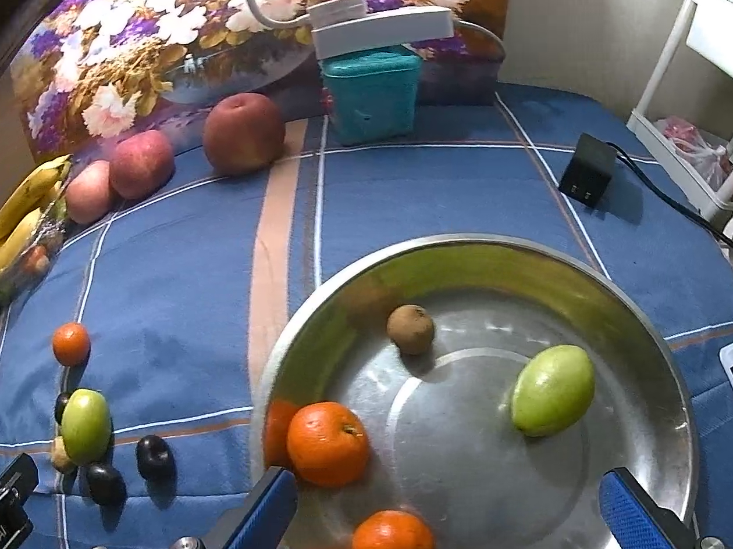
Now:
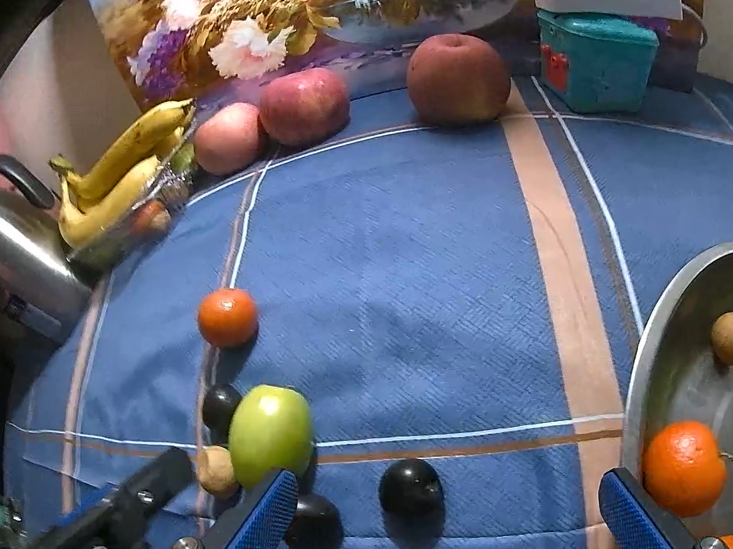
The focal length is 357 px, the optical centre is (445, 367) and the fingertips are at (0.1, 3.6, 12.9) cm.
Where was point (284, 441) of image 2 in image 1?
[88, 426]
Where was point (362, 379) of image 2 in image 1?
[138, 384]
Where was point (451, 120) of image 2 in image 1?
[236, 170]
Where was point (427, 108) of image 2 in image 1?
[215, 164]
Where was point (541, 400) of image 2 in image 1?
[233, 392]
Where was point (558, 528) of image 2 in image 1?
[243, 490]
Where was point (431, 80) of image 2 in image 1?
[213, 141]
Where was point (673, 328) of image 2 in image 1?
[320, 327]
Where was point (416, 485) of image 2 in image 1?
[148, 452]
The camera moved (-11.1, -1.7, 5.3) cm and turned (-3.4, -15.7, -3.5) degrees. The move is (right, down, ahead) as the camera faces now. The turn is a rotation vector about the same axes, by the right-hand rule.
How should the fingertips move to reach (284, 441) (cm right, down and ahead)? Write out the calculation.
In image 1: (88, 426)
Lens distortion: too large to triangulate
Estimated depth ≈ 13.5 cm
Right of the camera ≈ -6.7 cm
Down from the camera ≈ 3.0 cm
Offset = (right, down, depth) - fingertips = (-6.7, 3.0, 13.5) - (0.1, 3.6, 12.9) = (-6.8, -0.6, 0.6) cm
Between the fingers? no
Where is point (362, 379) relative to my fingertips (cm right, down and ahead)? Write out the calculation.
In image 1: (138, 384)
Lens distortion: too large to triangulate
Estimated depth ≈ 16.7 cm
Right of the camera = (x - centre x) * depth / focal length = (362 - 445) * 16.7 / 357 = -3.9 cm
Down from the camera = (y - centre y) * depth / focal length = (379 - 367) * 16.7 / 357 = 0.6 cm
Offset = (right, down, depth) - fingertips = (-3.9, 0.6, 16.7) - (0.1, 3.6, 12.9) = (-4.0, -3.0, 3.8) cm
Between the fingers? no
